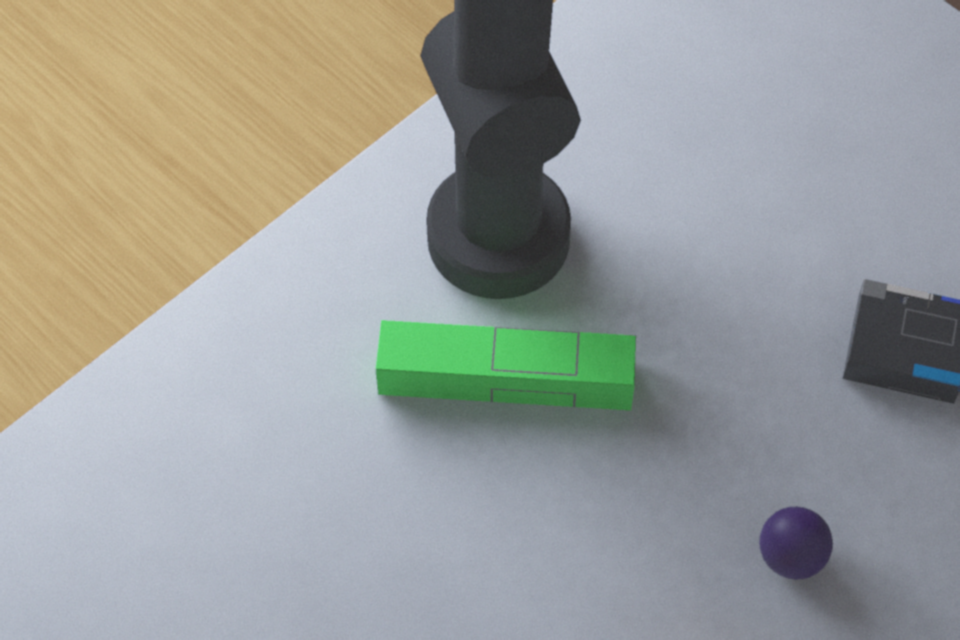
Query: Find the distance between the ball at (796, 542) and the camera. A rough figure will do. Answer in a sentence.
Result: From the lens, the ball at (796, 542) is about 1.3 metres away.
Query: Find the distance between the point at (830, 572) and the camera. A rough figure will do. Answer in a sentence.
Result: From the lens, the point at (830, 572) is about 1.4 metres away.
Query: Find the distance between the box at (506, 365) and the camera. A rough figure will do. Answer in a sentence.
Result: From the lens, the box at (506, 365) is about 1.4 metres away.
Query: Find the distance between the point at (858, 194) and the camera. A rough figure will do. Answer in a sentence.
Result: From the lens, the point at (858, 194) is about 1.5 metres away.
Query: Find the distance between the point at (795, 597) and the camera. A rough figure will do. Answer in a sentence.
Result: From the lens, the point at (795, 597) is about 1.3 metres away.
